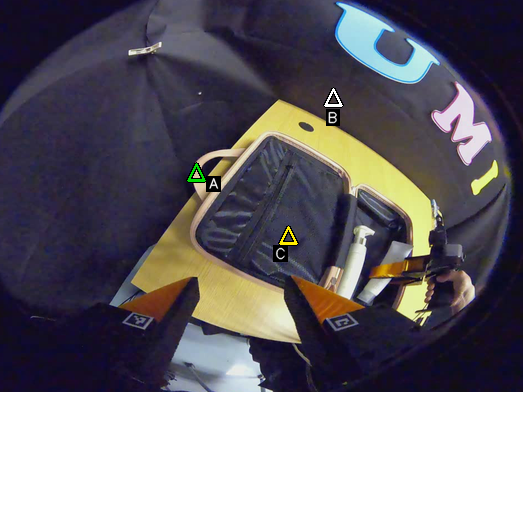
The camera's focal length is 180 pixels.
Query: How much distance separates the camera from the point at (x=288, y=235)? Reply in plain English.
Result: The distance between the lens and the point at (x=288, y=235) is 30.5 cm.
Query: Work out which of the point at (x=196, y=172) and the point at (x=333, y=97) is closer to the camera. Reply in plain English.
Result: Comparing how far the point at (x=196, y=172) and the point at (x=333, y=97) are from the camera, the nearer is the point at (x=196, y=172).
